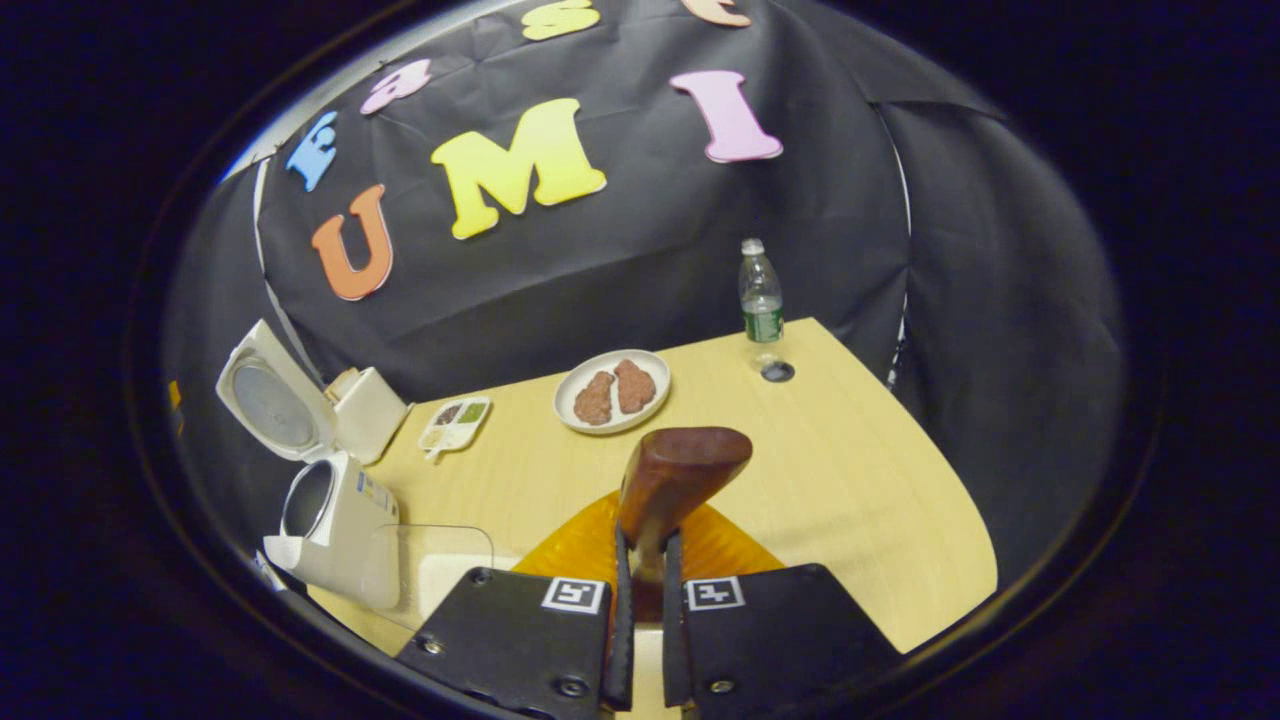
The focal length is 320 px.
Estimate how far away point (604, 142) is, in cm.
51.5
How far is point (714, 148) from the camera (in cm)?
51.0
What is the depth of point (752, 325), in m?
0.455
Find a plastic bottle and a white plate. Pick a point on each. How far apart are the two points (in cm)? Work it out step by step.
Plastic bottle: at (757, 278), depth ≈ 42.1 cm
White plate: at (606, 361), depth ≈ 61.0 cm
Difference in the image plane ≈ 26.5 cm
Depth difference = 61.0 - 42.1 = 18.9 cm
Distance = √(difference in the image plane² + depth difference²) = √(26.5² + 18.9²) = 32.5 cm
